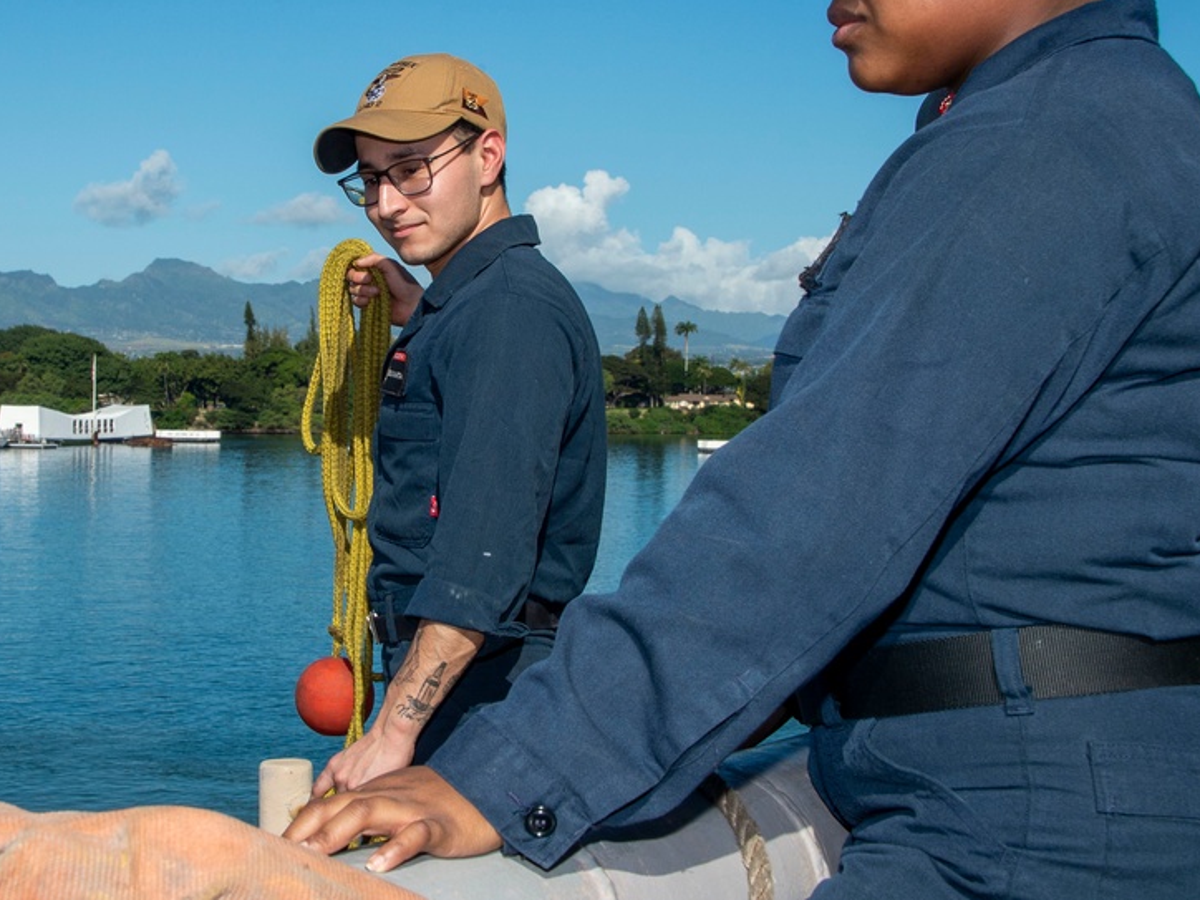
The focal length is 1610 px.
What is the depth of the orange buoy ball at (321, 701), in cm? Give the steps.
Endpoints: (327, 656), (327, 736)
Actual size: about 16.3 cm
Apparent size = 736 - 656 = 80 px
Distance from the camera = focal length * actual size / apparent size = 1610 * 16.3 / 80 = 328.0 cm
